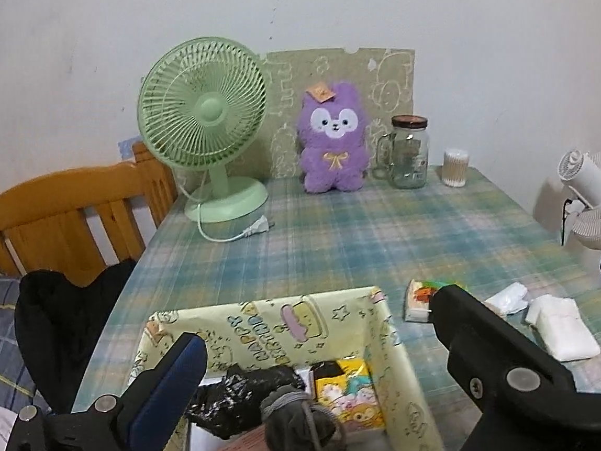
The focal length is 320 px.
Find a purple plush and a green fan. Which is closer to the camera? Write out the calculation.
Purple plush: pixel (332, 140), depth ≈ 58.9 cm
Green fan: pixel (203, 113), depth ≈ 41.3 cm
Depths: 41.3 < 58.9
Closer: green fan
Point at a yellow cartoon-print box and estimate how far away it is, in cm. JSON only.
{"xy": [376, 323], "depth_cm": 24.5}
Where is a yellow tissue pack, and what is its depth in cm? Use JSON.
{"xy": [347, 394], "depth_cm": 24.4}
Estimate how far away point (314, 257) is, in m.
0.459
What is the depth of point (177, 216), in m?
0.586
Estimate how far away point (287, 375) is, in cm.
25.8
